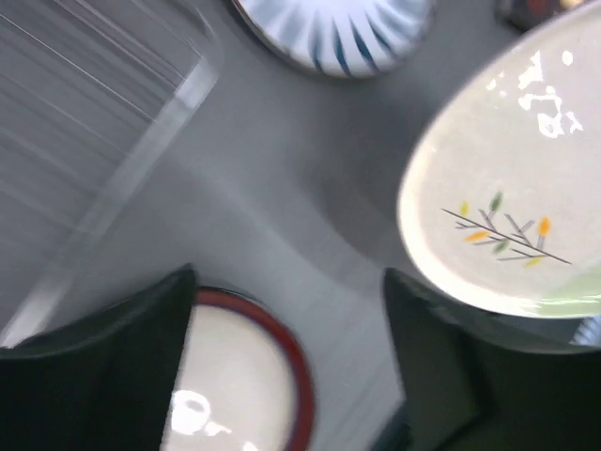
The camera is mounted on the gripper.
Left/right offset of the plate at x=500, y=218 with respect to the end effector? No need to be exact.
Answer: 12 cm right
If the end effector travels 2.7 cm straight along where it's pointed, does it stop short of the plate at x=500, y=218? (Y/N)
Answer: Y
